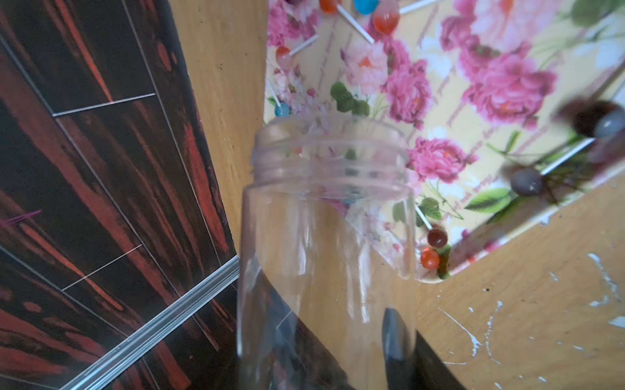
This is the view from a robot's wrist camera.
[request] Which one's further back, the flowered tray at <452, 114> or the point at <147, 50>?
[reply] the point at <147, 50>
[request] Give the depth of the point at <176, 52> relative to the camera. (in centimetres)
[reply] 30.5 cm
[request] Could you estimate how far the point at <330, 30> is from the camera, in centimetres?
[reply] 14.6 cm
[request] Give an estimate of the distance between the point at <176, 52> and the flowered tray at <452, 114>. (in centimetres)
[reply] 36.0 cm
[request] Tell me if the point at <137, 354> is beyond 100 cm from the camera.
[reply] no
